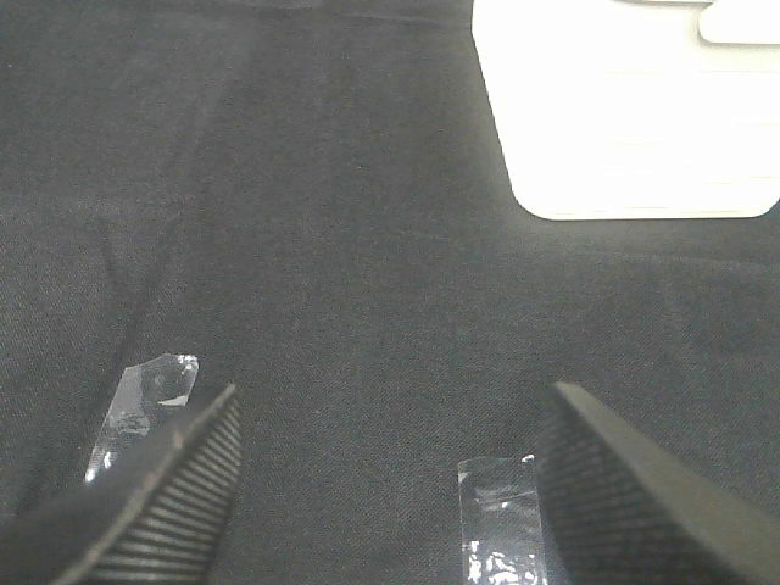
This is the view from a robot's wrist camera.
forward distance from fingertips along the tool axis to the black table cloth @ x=144, y=404 = 21.9 cm
the black table cloth @ x=144, y=404 offset left or right of the gripper = 14.4 cm left
